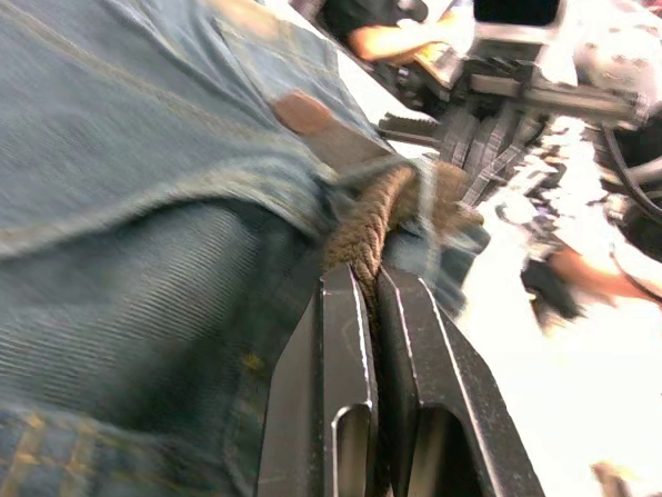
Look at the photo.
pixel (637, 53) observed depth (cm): 25
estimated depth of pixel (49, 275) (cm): 11
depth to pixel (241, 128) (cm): 23
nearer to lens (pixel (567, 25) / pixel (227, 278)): pixel (227, 278)
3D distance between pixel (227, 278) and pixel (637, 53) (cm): 26
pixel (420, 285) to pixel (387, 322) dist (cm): 1
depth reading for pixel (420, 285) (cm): 8
